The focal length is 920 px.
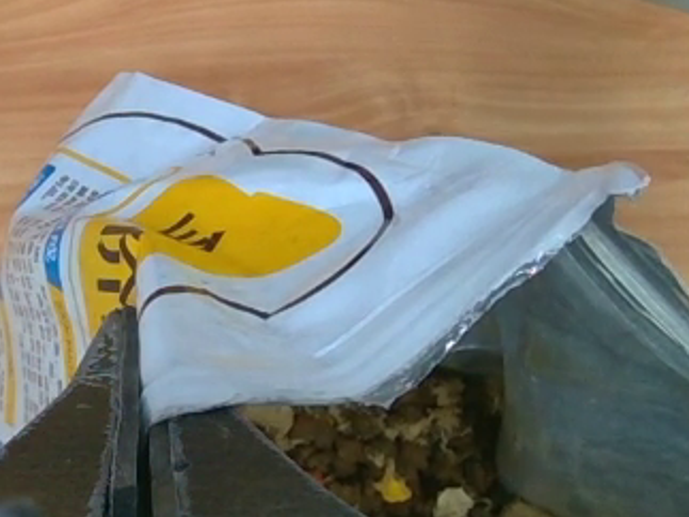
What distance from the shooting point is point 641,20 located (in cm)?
43.6

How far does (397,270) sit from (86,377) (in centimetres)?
4.5

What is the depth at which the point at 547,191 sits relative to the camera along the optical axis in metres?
0.137

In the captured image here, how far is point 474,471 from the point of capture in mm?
302

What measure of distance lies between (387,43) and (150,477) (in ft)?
1.197

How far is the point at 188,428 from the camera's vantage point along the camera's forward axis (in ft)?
0.333

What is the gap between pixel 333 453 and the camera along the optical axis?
308 mm

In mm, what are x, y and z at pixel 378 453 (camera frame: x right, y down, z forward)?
(9, 62, 306)

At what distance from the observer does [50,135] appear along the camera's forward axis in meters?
0.424

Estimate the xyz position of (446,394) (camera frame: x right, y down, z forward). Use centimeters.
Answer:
(3.0, 4.2, 30.0)

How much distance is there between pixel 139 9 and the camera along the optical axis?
43.0 centimetres

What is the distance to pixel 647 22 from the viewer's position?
0.436 m

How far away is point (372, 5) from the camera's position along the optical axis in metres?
0.433

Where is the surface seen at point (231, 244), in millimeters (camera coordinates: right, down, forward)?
(-18, -2, 147)
